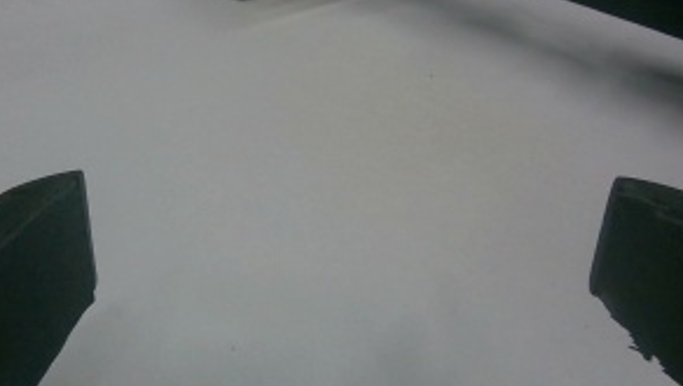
- Does the camera see pixel (497, 50) at a greater distance than pixel (258, 382)?
[A] Yes [B] No
- [A] Yes
- Does pixel (5, 246) lie farther from the camera than pixel (197, 338)?
[A] Yes [B] No
- [B] No
- In this image, which is closer: pixel (550, 157) or pixel (625, 207)?
[A] pixel (625, 207) [B] pixel (550, 157)
- [A] pixel (625, 207)
